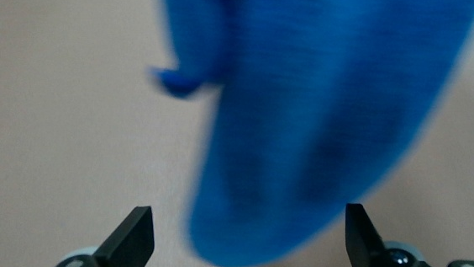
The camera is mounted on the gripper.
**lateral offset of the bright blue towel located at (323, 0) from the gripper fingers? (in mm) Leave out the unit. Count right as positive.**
+28

